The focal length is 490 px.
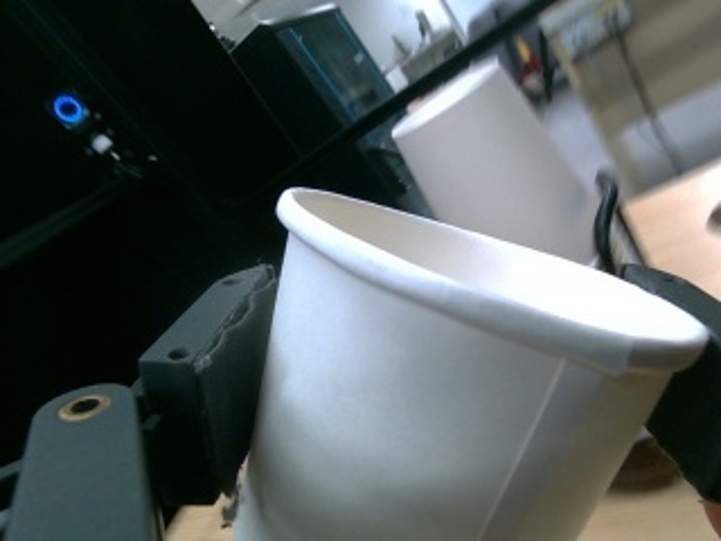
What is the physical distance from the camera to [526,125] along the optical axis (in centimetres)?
19.0

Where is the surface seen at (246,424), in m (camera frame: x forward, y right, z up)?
(0.080, -0.018, -0.025)

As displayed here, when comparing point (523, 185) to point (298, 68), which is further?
point (298, 68)

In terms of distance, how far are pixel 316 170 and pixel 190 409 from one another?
135.5cm

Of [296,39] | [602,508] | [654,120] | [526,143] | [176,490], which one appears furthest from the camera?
[296,39]

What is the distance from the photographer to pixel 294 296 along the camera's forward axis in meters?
0.067

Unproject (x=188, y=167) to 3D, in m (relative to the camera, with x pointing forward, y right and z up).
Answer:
(1.443, -0.487, 0.293)

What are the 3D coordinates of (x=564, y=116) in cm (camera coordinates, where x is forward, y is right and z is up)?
(285.0, 123.1, 93.3)

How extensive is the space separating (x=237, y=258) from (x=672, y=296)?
149.5 cm

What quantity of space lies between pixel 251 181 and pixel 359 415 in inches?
56.91

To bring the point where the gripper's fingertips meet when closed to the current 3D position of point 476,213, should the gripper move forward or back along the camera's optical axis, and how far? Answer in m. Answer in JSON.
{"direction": "forward", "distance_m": 0.086}

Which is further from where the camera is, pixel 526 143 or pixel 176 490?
pixel 526 143

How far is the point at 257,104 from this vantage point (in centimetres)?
131.4

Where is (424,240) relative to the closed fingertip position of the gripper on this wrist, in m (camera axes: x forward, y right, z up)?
(0.003, -0.004, 0.014)

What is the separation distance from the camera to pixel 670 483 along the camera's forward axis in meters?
0.214

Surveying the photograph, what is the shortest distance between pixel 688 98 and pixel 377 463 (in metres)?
1.562

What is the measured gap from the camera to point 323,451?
0.065 m

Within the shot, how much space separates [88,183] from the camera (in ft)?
4.169

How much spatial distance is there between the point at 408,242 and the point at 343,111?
4.989 feet

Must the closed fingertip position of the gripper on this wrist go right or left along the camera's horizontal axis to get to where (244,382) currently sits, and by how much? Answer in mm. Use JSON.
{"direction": "left", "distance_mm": 37}

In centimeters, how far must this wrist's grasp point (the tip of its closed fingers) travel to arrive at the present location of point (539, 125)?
12.2

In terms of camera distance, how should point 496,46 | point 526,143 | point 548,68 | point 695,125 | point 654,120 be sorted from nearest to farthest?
point 526,143
point 496,46
point 654,120
point 695,125
point 548,68

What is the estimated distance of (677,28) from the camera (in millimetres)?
1171

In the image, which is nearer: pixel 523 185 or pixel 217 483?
pixel 217 483

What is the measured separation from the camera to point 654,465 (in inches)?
8.46

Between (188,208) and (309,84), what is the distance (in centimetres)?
50.2

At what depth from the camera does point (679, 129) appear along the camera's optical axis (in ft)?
5.981
